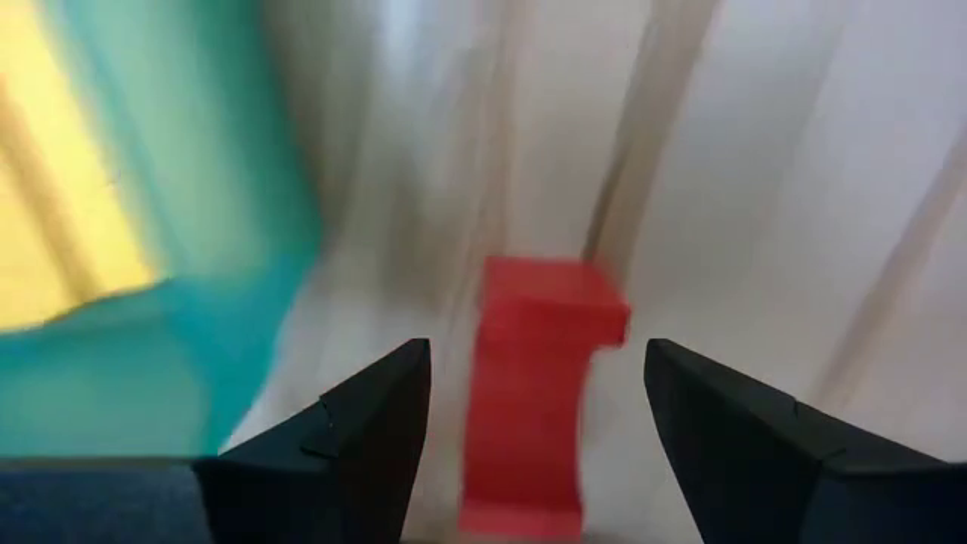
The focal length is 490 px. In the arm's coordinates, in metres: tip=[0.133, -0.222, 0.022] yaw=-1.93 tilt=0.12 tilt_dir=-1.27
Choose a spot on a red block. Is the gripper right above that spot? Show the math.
Red block: at (532, 396)
Where the gripper would land: (533, 362)
Gap right in the picture ≈ -0.001 m
Gap up in the picture ≈ -0.007 m
Picture right, in the arm's axes = (cos(yaw), sin(yaw)) = (cos(-1.93), sin(-1.93)) = (-0.352, -0.936)
Picture up, in the arm's axes = (-sin(yaw), cos(yaw)) = (0.936, -0.352)
Move = gap right · picture right + gap up · picture up = -0.001 · (-0.352, -0.936) + (-0.007) · (0.936, -0.352) = (-0.006, 0.003) m
Target = tip + move = (0.133, -0.222) + (-0.006, 0.003) = (0.127, -0.219) m
Distance to move = √((-0.006)² + 0.003²) = 0.007 m
Lined up (within 0.02 m)? 0.007 < 0.02, so yes
